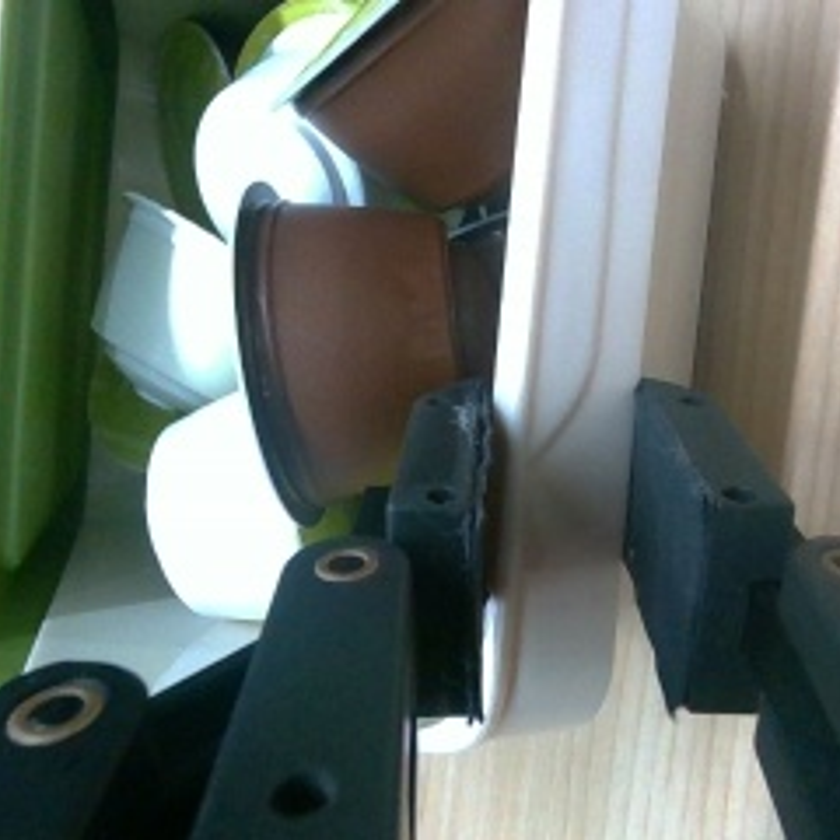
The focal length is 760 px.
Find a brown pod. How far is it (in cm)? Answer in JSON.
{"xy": [348, 337], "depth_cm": 9.1}
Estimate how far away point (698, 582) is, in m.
0.072
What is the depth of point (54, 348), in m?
0.145
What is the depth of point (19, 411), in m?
0.134
